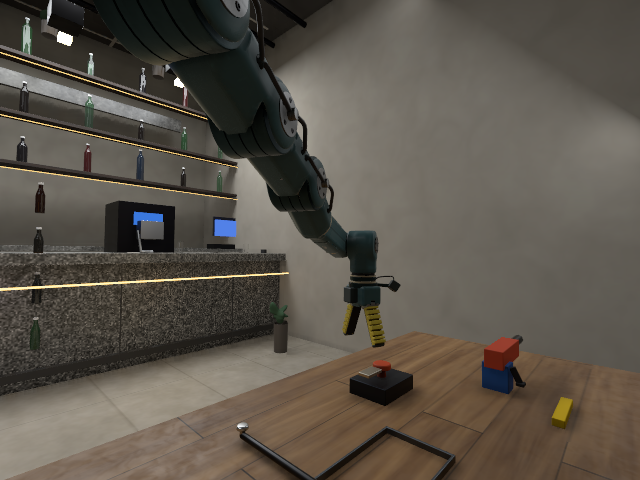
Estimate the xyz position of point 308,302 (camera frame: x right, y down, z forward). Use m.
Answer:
(-0.138, 0.751, 3.955)

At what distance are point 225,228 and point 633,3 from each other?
4.005 m

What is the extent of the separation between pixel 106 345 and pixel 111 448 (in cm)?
283.3

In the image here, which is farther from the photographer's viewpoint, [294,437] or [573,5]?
[573,5]

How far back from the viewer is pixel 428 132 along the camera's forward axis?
298.3cm

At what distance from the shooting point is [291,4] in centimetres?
390.8

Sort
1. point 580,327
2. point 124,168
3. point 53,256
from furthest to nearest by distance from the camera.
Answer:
point 124,168, point 53,256, point 580,327

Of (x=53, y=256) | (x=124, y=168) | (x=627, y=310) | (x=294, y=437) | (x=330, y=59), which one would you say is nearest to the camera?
(x=294, y=437)

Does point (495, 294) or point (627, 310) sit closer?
point (627, 310)

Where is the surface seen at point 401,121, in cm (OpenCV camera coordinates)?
(78.6, -114.3, 317.4)

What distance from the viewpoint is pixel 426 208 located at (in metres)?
2.973

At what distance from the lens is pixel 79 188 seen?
4.458m

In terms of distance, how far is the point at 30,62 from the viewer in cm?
332.4

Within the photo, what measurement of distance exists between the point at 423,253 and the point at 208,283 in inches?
89.34

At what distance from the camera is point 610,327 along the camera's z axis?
2.104m

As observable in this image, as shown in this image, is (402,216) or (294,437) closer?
(294,437)

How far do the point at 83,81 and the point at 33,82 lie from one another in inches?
24.77

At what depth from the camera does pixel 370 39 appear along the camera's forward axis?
3.454 meters

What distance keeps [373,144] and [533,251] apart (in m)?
1.768

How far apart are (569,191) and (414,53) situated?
1.847 m

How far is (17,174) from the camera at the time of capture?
13.139 ft

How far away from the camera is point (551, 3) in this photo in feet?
7.789

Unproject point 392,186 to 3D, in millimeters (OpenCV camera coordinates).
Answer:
(710, -524, 3219)
